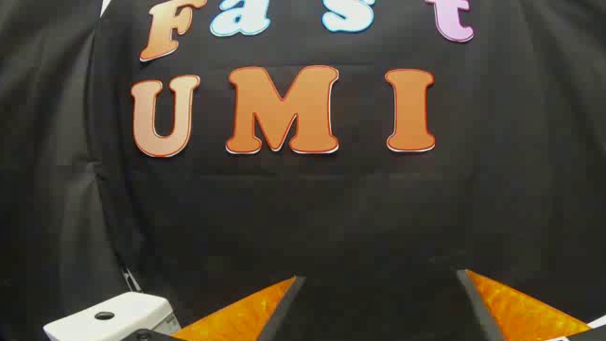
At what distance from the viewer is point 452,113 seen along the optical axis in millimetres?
1028

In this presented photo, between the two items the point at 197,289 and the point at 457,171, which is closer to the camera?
the point at 457,171

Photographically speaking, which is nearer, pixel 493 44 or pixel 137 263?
pixel 493 44

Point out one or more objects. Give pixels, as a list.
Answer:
- tank (105,325)

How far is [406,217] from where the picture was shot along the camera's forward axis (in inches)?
39.83

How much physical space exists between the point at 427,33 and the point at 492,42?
0.312 metres

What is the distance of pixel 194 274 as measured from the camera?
45.67 inches

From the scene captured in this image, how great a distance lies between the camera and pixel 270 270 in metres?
1.084

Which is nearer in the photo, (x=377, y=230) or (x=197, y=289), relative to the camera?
(x=377, y=230)

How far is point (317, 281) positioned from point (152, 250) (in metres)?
0.733

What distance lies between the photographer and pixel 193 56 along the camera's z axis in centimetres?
114.0

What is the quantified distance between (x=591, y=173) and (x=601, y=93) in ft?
1.208

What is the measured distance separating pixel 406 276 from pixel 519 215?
1.668ft

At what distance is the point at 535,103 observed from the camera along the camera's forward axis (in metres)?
0.986

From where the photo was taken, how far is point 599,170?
29.02 inches

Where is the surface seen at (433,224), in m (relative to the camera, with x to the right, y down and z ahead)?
(0.446, 0.223, 0.999)

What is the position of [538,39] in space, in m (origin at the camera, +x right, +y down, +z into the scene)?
(1.054, -0.715, 1.006)

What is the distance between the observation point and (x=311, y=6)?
1.122 m
